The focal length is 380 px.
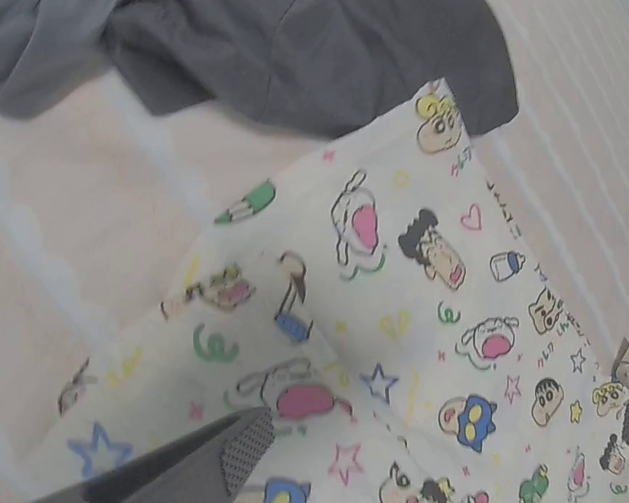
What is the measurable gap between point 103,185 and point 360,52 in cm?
14.9

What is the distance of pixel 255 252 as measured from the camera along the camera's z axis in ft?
0.651

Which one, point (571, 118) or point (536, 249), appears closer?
point (536, 249)

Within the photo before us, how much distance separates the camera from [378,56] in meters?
0.202

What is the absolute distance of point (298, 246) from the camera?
20.9cm

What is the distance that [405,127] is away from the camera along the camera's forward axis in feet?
0.721

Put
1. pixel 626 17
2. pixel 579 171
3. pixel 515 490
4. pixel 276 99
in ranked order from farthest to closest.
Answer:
pixel 626 17, pixel 579 171, pixel 515 490, pixel 276 99

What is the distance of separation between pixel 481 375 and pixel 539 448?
111mm

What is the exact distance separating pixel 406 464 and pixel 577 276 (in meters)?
0.268

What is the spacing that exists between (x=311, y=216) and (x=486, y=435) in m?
0.214

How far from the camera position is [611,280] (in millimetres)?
364

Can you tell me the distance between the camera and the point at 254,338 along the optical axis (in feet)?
0.621

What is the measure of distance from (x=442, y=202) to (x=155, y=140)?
18.5 cm

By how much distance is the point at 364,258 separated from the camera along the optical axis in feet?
0.747

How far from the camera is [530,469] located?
27.1 centimetres

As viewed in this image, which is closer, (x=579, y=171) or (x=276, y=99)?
(x=276, y=99)

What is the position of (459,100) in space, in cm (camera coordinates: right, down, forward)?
(10.0, -11.0, 24.5)

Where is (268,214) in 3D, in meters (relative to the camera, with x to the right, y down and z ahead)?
(-0.024, -0.019, 0.207)

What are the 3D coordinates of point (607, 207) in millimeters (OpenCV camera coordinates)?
(368, -54, 382)

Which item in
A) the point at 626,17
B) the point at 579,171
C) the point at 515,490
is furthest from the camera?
the point at 626,17

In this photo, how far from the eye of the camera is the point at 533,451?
0.895 ft

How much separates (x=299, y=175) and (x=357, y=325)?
9.1 centimetres

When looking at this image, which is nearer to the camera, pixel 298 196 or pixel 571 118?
pixel 298 196
